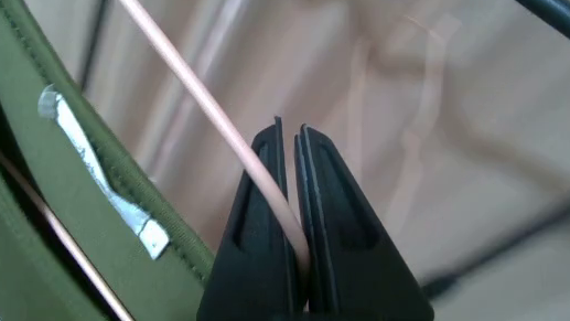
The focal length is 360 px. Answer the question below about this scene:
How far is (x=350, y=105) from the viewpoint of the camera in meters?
0.673

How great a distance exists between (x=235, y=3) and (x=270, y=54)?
0.113 metres

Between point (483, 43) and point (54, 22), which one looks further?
point (54, 22)

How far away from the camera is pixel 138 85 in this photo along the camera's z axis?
867 mm

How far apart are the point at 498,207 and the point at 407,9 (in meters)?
0.382

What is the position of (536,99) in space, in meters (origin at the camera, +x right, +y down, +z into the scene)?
(0.372, -0.090, 0.542)

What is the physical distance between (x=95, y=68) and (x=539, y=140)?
0.986 meters

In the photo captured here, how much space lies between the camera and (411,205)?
0.723 metres

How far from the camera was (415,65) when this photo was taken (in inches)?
23.32

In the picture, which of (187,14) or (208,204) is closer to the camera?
(187,14)

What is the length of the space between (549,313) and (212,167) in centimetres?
77.9

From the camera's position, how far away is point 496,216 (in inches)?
25.95

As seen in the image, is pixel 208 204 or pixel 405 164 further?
pixel 208 204

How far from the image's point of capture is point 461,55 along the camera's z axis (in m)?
0.563

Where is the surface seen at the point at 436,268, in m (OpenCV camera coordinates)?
(0.319, 0.229, 0.774)

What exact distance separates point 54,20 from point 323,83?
75.1 centimetres

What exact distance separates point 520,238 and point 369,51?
0.434 m

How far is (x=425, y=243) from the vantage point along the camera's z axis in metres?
0.752

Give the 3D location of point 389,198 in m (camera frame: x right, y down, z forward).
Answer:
(0.212, 0.076, 0.738)

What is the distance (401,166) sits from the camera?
69.4cm

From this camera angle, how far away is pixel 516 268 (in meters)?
0.704
